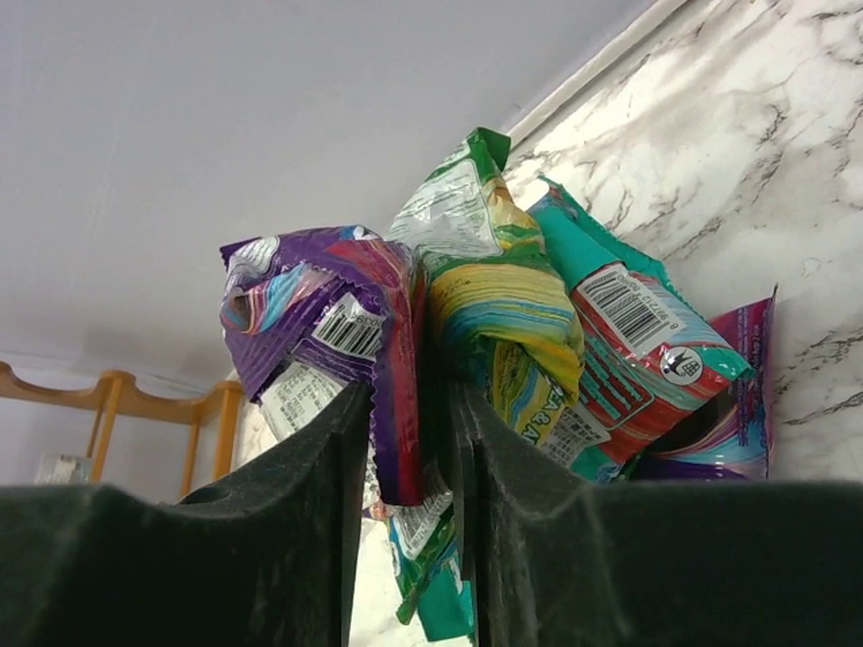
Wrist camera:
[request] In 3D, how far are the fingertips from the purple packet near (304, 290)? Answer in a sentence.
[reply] That's about 4.0 cm.
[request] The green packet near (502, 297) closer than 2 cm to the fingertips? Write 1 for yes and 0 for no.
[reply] 0
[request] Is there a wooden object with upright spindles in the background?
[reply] Yes, a wooden object with upright spindles is visible in the background.
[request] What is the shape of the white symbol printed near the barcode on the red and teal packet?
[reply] The white symbol is round.
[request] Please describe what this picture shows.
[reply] The picture shows the dark jaws of a gripper at crumpled, colourful plastic packets in purple, green, yellow and teal, with a white marble-patterned surface, a plain pale wall and part of a wooden object in the background.
